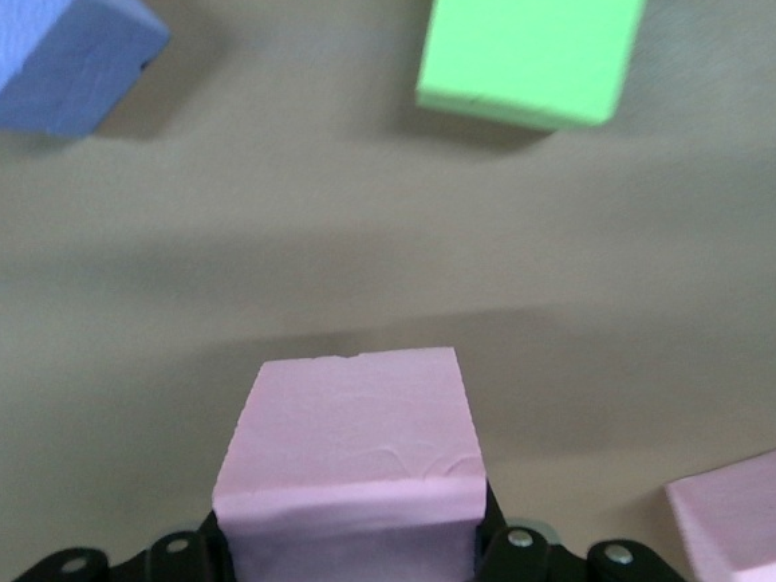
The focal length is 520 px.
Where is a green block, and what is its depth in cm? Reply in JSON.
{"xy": [530, 48], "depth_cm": 15.4}
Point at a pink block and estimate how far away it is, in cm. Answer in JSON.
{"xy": [350, 494], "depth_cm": 11.1}
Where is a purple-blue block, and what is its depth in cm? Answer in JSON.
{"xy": [59, 42], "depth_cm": 16.5}
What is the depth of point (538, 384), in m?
0.244
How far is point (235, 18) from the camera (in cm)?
21.0
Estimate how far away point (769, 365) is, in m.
0.238
